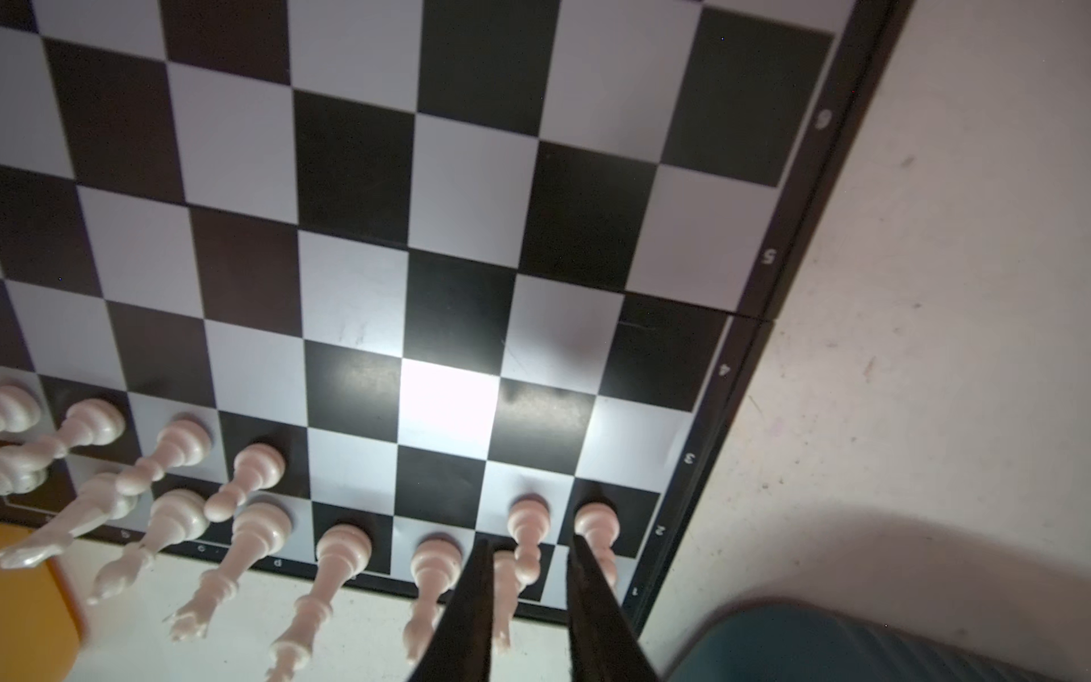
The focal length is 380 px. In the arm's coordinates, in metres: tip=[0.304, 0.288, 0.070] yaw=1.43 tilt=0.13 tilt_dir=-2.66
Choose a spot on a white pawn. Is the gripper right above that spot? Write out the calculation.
White pawn: pixel (528, 518)
Spot straight below the gripper: (529, 451)
Offset right in the image ≈ -0.001 m
Offset up in the image ≈ -0.023 m
Image right, in the arm's axes = (cos(yaw), sin(yaw)) = (cos(1.43), sin(1.43)) = (0.140, 0.990)
Image up, in the arm's axes = (-sin(yaw), cos(yaw)) = (-0.990, 0.140)
Move = offset right × image right + offset up × image up = -0.001 × (0.140, 0.990) + (-0.023) × (-0.990, 0.140) = (0.023, -0.004) m
Target = tip + move = (0.304, 0.288) + (0.023, -0.004) = (0.327, 0.284) m
Distance to move = √(0.023² + (-0.004)²) = 0.023 m
Lined up (within 0.02 m)? 0.023 ≥ 0.02, so no
